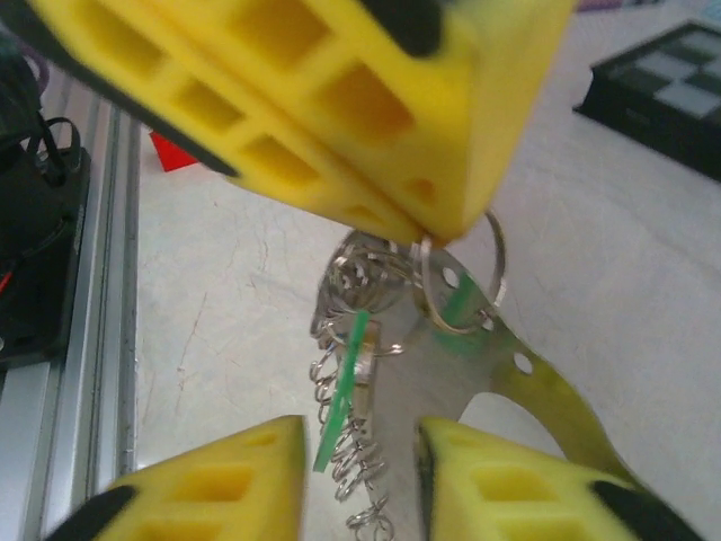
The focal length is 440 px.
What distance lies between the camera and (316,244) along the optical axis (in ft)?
0.995

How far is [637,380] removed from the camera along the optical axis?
0.239 metres

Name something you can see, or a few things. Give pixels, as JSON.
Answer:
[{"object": "green key", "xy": [344, 383]}]

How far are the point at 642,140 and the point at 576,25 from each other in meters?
0.270

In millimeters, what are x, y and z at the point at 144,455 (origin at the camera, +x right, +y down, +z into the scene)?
(-101, 89, 212)

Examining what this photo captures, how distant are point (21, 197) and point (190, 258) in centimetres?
10.1

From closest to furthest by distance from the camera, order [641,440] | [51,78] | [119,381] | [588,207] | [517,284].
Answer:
[641,440] → [119,381] → [517,284] → [588,207] → [51,78]

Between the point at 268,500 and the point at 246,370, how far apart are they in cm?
18.8

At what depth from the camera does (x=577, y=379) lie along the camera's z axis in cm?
24.0

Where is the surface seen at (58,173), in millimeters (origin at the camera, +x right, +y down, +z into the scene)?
(-225, -75, 332)

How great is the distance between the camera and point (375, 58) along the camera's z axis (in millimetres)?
38

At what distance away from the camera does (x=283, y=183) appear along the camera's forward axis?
0.064 meters

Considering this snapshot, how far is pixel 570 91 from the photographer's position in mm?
443

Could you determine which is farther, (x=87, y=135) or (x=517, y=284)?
(x=87, y=135)

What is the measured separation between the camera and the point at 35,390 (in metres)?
0.233

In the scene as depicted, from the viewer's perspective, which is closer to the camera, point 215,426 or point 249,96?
point 249,96

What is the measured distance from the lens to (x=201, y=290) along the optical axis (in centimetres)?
27.7

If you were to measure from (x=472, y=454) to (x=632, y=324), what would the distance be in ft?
0.791
